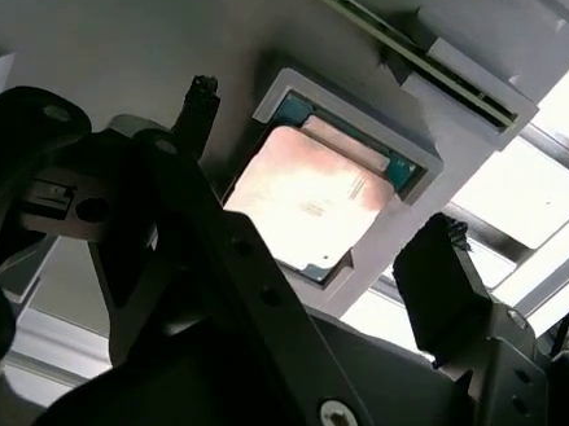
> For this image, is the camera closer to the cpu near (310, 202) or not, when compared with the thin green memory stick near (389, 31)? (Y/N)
N
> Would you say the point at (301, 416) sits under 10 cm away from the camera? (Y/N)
Y
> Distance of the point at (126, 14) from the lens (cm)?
14.2 cm
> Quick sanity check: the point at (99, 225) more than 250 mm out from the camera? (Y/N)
N
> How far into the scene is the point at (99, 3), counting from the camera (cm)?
14.0 cm
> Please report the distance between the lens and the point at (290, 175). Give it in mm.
153 mm
